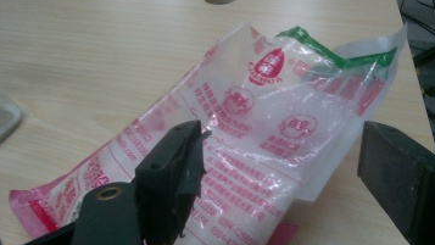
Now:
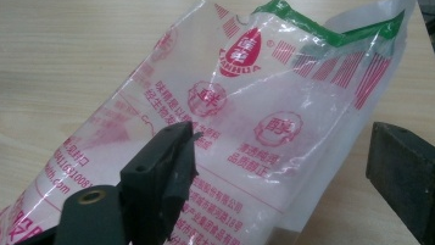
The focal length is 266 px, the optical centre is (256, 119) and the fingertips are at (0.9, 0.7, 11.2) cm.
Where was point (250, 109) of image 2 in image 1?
[274, 111]
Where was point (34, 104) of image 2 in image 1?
[67, 95]
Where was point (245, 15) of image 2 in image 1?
[270, 37]
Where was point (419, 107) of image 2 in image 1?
[404, 124]
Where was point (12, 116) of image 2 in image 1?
[47, 104]
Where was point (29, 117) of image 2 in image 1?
[63, 106]
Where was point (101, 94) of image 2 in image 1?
[130, 91]
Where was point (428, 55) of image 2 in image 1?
[413, 83]
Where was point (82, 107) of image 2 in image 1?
[111, 101]
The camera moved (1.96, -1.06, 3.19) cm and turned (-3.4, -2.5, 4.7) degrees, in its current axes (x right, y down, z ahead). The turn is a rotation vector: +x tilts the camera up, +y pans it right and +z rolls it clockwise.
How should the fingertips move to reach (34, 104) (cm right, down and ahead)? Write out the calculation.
In image 1: (67, 95)
Lens distortion: small
Corrected for the turn = (67, 95) rotated by (3.4, 2.5, -4.7) degrees = (81, 95)
Parallax in x = 81 − 34 = 47 px
Pixels from centre = 81 − 256 = -175 px
Depth = (focal length × move right − pixels from centre × move ahead) / parallax = (266 × 1.96 − (-175) × 3.19) / 47 = (521.36 − (-558.25)) / 47 = 1079.61 / 47 = 23.0 cm
Right of the camera ≈ -19.4 cm
Down from the camera ≈ -1.3 cm
Offset = (right, down, depth) − fingertips = (-19.4, -1.3, 23.0) − (0.9, 0.7, 11.2) = (-20.3, -2.0, 11.8) cm
If I closed now, would that point be between the fingertips? no
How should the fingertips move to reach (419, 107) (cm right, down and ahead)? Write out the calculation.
In image 1: (404, 124)
Lens distortion: small
Corrected for the turn = (404, 124) rotated by (3.4, 2.5, -4.7) degrees = (419, 95)
Parallax in y = 95 − 107 = -12 px
Pixels from centre = 95 − 119 = -24 px
Depth = (focal length × move down − pixels from centre × move ahead) / parallax = (266 × (-1.06) − (-24) × 3.19) / (-12) = (-281.96 − (-76.56)) / (-12) = -205.4 / (-12) = 17.1 cm
Right of the camera = (x − centre x) × depth / focal length = (419 − 256) × 17.1 / 266 = 10.5 cm
Down from the camera = (y − centre y) × depth / focal length = (107 − 119) × 17.1 / 266 = -0.8 cm
Offset = (right, down, depth) − fingertips = (10.5, -0.8, 17.1) − (0.9, 0.7, 11.2) = (9.6, -1.5, 5.9) cm
If I closed now, would that point be between the fingertips? no
